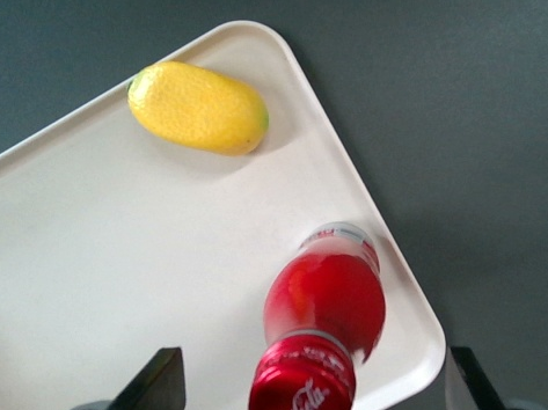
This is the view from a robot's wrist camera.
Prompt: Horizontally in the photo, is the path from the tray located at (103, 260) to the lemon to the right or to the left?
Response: right

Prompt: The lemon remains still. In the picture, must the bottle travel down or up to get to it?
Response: up

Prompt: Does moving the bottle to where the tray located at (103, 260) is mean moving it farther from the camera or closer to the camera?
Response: farther

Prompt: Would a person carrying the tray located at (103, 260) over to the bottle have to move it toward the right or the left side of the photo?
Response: right

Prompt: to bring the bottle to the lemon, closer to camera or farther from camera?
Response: farther

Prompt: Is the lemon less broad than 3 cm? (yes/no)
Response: no

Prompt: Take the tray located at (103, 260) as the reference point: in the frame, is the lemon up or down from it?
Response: up

